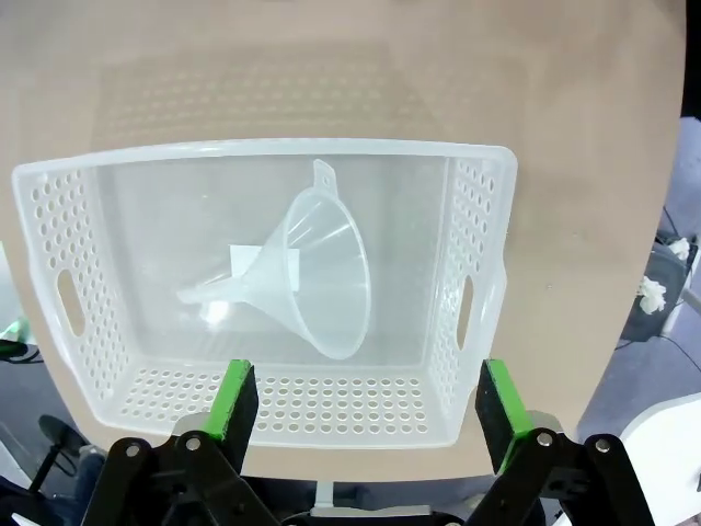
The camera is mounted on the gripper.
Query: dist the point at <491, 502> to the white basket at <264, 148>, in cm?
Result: 16.3
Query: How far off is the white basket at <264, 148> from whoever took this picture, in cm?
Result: 17.4
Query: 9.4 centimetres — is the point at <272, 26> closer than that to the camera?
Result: No
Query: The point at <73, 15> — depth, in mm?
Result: 193
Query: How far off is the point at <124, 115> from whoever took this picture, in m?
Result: 0.231
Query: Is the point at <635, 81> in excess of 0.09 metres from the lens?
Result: Yes
